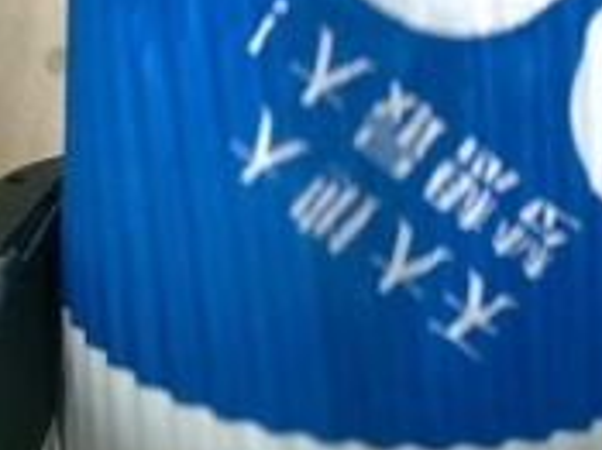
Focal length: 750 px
Are the camera and the cup at 383,166 less than 29mm apart? Reply YES or NO.
Answer:
NO
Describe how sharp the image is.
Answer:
Blurry and low resolution.
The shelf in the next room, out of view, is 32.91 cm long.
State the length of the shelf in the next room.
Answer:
The shelf in the next room is 32.91 cm long.
Work out how far the surface at 29,87 is from the camera's viewpoint. Report lengths in mm.
Answer:
159mm
Of the surface at 483,73 and the surface at 32,338, which one is farther from the camera?
Answer:
the surface at 32,338
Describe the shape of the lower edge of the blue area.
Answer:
It is a curved edge with small jagged steps along the ridges.
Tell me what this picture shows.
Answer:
A close-up of a ribbed blue and white surface, possibly a paper cup, printed with white Chinese characters, with a dark object at the left edge and a light wood-like surface behind it.
